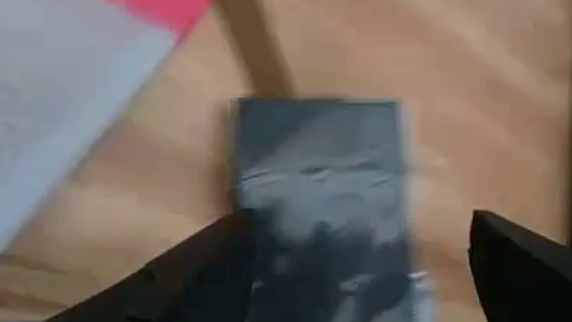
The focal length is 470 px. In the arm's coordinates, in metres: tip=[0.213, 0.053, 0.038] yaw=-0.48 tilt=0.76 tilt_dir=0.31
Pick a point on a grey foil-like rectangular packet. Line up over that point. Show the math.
Grey foil-like rectangular packet: at (323, 223)
Spot straight below the gripper: (279, 225)
Error right in the image: about 0.014 m
Error up in the image: about 0.001 m
Image right, in the arm's axes = (cos(yaw), sin(yaw)) = (cos(-0.48), sin(-0.48)) = (0.887, -0.462)
Image up, in the arm's axes = (-sin(yaw), cos(yaw)) = (0.462, 0.887)
Move = error right * image right + error up * image up = 0.014 * (0.887, -0.462) + 0.001 * (0.462, 0.887) = (0.013, -0.006) m
Goal = tip + move = (0.213, 0.053) + (0.013, -0.006) = (0.226, 0.047) m
Distance to move = sqrt(0.013^2 + (-0.006)^2) = 0.014 m
Already lined up (within 0.02 m)? 0.014 < 0.02, so yes
